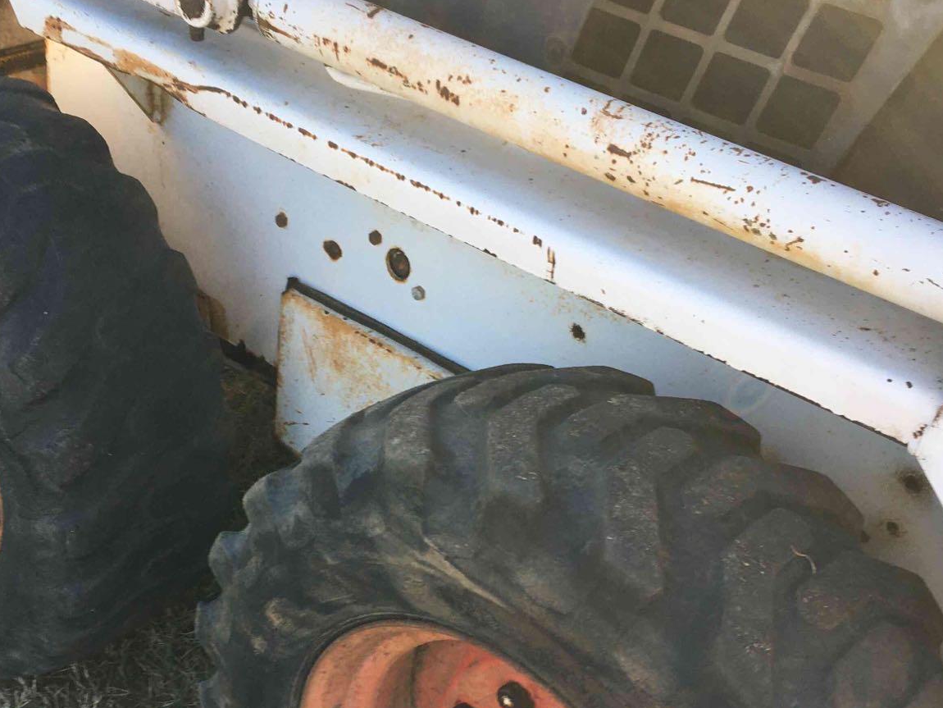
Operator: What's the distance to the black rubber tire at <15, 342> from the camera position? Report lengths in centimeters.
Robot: Around 177.4 centimeters.
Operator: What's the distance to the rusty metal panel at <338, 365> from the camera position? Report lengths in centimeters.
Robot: Around 200.1 centimeters.
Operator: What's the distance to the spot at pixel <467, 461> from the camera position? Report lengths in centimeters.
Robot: Around 145.4 centimeters.
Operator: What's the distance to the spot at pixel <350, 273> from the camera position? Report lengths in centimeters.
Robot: Around 194.9 centimeters.
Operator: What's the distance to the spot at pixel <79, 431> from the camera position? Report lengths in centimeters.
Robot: Around 181.9 centimeters.
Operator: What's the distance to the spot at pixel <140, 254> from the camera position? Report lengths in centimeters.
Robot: Around 185.5 centimeters.
